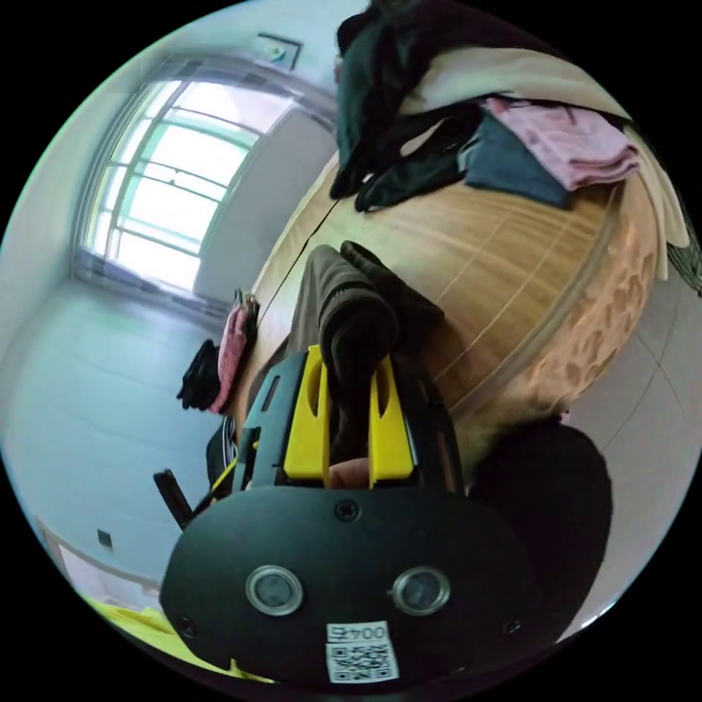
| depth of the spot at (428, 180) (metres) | 0.289 |
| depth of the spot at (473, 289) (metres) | 0.205 |
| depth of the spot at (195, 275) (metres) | 2.105 |
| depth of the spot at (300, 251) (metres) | 0.776 |
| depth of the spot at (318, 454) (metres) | 0.065 |
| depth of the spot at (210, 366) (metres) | 1.043 |
